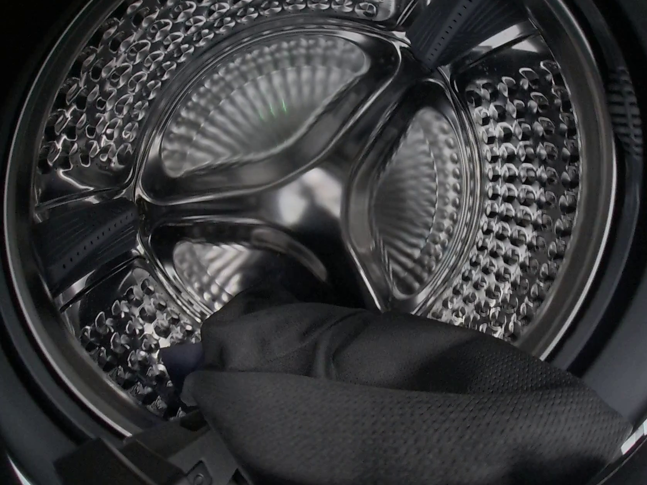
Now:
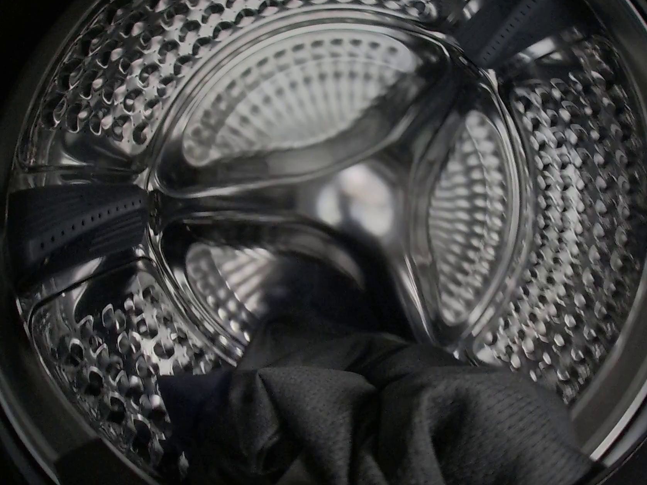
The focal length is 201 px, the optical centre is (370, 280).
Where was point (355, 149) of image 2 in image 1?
[309, 155]
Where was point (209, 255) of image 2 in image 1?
[192, 249]
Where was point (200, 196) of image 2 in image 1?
[180, 203]
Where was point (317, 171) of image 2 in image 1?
[275, 180]
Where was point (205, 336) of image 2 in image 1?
[194, 316]
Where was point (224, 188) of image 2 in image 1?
[199, 197]
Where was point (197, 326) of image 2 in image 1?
[187, 308]
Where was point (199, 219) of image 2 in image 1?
[181, 222]
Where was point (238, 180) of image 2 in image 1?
[210, 189]
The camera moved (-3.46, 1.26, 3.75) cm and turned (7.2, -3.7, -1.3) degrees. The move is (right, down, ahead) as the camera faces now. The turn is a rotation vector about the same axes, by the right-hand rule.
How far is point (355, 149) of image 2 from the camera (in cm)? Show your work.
In image 1: (309, 155)
Lens distortion: too large to triangulate
Depth by eye ~ 15.2 cm
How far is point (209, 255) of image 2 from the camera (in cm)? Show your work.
In image 1: (192, 249)
Lens distortion: too large to triangulate
Depth by eye ~ 18.0 cm
